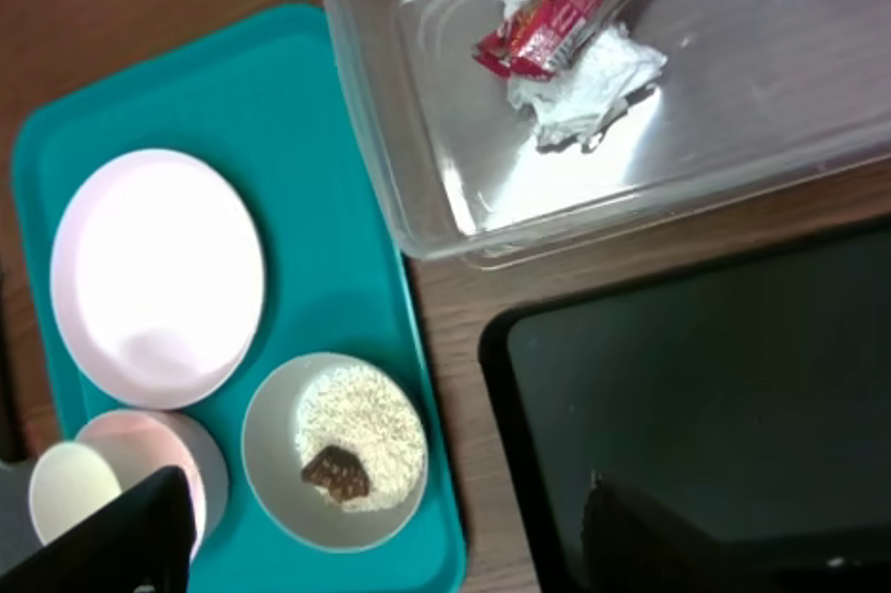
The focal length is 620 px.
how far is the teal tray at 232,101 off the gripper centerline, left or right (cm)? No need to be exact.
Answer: left: 11cm
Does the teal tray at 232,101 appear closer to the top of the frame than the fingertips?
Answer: yes
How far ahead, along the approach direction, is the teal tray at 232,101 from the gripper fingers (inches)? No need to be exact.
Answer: 15in
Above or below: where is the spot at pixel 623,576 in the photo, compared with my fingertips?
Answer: below
